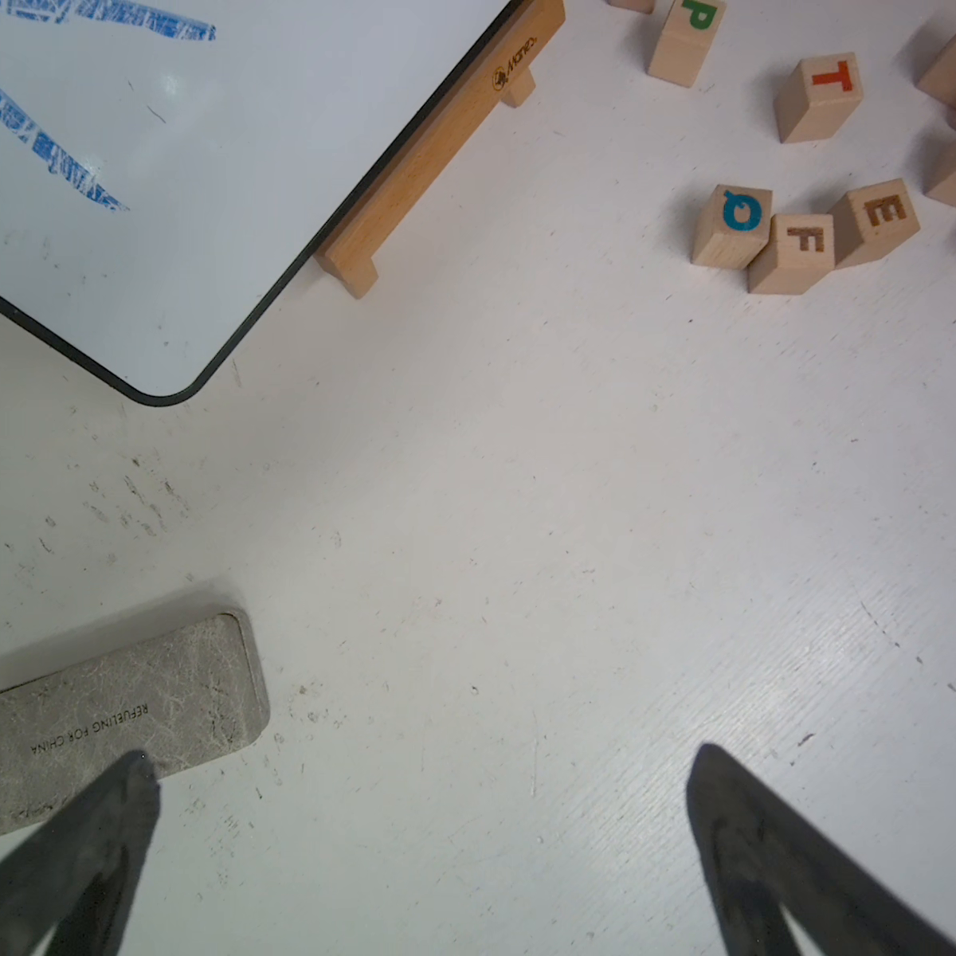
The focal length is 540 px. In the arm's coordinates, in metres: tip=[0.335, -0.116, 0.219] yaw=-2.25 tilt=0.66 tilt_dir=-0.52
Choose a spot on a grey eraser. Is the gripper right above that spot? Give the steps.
Grey eraser: at (108, 720)
Spot straight below the gripper: (472, 639)
Error right in the image: about -0.189 m
Error up in the image: about -0.037 m
Image right, in the arm's axes = (cos(yaw), sin(yaw)) = (cos(-2.25), sin(-2.25)) = (-0.628, -0.778)
Image up, in the arm's axes = (-sin(yaw), cos(yaw)) = (0.778, -0.628)
Move = error right * image right + error up * image up = -0.189 * (-0.628, -0.778) + (-0.037) * (0.778, -0.628) = (0.090, 0.170) m
New position = tip + move = (0.335, -0.116) + (0.090, 0.170) = (0.425, 0.054) m
Distance to move = sqrt(0.090^2 + 0.170^2) = 0.192 m
Lined up (within 0.02 m)? 0.192 >= 0.02, so no
